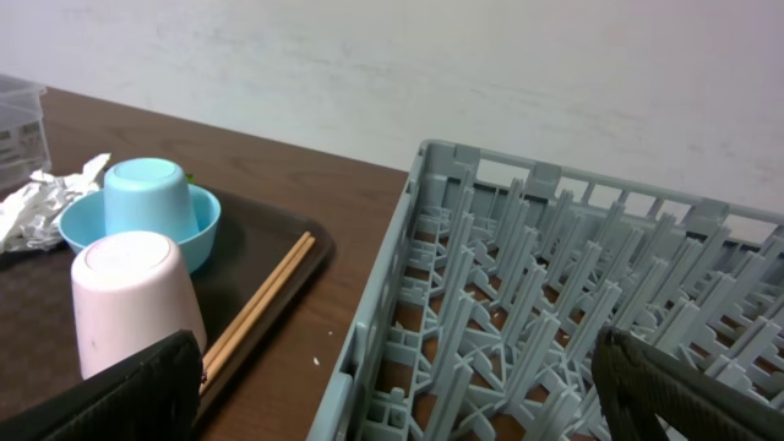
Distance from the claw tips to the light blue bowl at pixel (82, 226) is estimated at 33 cm.
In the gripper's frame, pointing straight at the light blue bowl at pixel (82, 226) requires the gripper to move down.
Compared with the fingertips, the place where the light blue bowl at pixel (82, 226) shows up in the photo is higher.
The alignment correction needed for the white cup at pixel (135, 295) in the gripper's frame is 14 cm to the left and 6 cm down.
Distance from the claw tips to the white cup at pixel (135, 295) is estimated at 18 cm.
